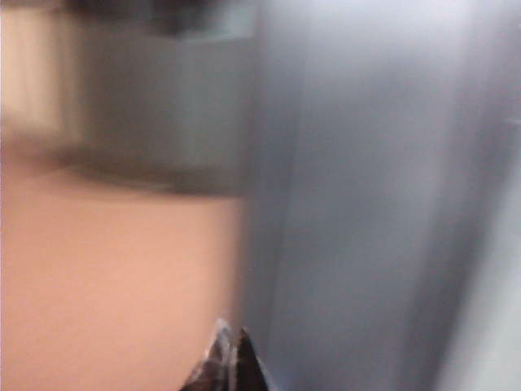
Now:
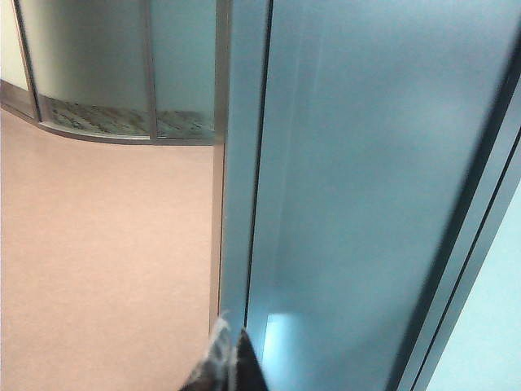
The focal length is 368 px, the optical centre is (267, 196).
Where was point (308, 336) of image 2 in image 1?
out of view
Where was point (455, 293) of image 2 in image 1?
out of view
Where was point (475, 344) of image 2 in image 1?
out of view
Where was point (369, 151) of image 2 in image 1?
[347, 273]
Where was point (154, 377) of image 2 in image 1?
out of view
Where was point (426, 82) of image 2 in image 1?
[395, 222]
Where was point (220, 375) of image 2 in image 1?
on the gripper
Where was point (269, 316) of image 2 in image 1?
out of view
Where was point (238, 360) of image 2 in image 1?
on the gripper
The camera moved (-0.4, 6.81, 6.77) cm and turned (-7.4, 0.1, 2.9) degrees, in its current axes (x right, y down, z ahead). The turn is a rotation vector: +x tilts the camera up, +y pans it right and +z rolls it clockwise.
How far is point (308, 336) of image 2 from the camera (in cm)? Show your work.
Match in image 1: out of view, so can't triangulate
Depth ≈ 43.8 cm
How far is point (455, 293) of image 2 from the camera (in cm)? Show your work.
Match in image 1: out of view, so can't triangulate
Depth ≈ 46.2 cm
